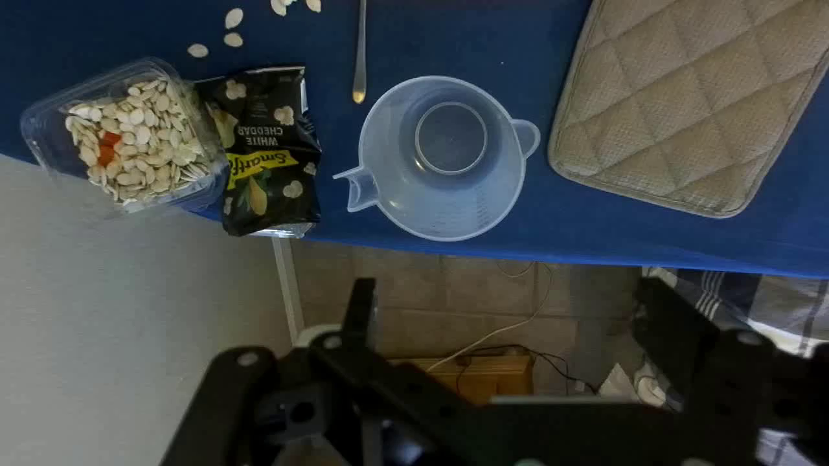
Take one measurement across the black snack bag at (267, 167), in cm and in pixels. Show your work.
True span ≈ 15.9 cm
Edge pixels: (248, 71), (279, 224)
Span in the image = √((279 − 248)² + (224 − 71)²) = 156 px
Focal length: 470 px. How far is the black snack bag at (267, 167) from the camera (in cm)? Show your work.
Depth = focal length × true span / span in the image = 470 × 15.9 / 156 = 47.9 cm
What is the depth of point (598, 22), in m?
0.42
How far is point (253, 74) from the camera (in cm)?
47.3
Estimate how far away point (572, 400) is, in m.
0.10
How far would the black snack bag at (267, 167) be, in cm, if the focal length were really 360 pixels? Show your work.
Depth = focal length × true span / span in the image = 360 × 15.9 / 156 = 36.7 cm
